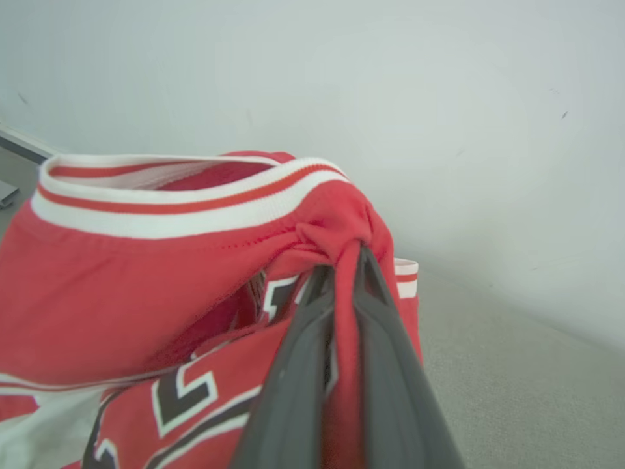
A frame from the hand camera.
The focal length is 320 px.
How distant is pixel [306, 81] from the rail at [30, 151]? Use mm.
roughly 550 mm
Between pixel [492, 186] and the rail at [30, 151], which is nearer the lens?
pixel [492, 186]
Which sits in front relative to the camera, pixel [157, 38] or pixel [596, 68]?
pixel [596, 68]
